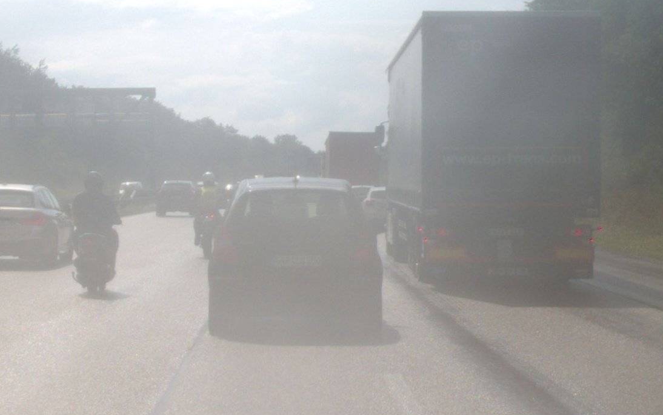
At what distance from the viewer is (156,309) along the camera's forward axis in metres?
24.7

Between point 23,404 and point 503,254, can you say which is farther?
point 503,254

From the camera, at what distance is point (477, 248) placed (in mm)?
29496

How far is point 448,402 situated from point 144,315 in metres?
9.04

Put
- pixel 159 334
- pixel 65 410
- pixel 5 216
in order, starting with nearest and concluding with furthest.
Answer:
pixel 65 410 < pixel 159 334 < pixel 5 216

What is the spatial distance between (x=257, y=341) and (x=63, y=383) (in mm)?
4417

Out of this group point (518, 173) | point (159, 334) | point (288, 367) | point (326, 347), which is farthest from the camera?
point (518, 173)

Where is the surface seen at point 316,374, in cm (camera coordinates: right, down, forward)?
(-12, 132, 1646)

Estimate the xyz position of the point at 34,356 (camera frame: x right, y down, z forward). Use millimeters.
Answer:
(-2593, 1290, 18106)

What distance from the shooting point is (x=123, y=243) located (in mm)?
27716

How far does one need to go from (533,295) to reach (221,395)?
1366 cm

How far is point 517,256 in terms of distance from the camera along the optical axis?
29.6m

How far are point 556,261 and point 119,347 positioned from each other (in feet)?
39.1

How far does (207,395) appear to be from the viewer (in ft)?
48.2

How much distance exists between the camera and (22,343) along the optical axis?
19281mm

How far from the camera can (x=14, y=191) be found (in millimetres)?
35756

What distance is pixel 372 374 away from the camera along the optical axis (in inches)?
647

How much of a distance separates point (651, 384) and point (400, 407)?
9.50 feet

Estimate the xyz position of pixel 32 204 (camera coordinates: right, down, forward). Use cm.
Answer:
(-517, -6, 3584)

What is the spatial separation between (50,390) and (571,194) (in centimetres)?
1517

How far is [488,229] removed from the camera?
3283 centimetres

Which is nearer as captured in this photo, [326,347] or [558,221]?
[326,347]

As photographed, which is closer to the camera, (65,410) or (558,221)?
(65,410)
